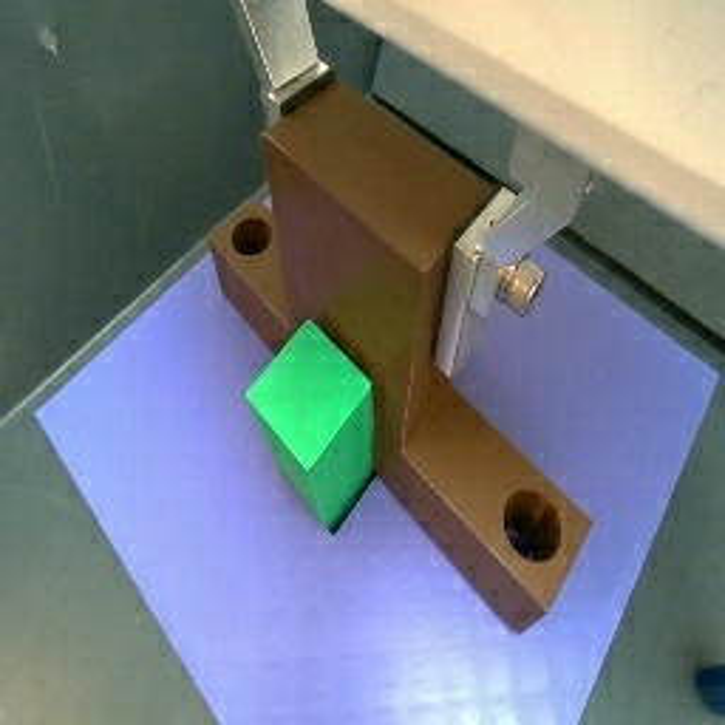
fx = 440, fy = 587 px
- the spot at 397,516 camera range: 18.3 centimeters
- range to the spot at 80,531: 23.2 centimeters
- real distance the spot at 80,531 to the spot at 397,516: 17.1 centimeters
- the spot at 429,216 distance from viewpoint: 11.1 centimeters
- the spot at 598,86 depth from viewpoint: 6.3 centimeters
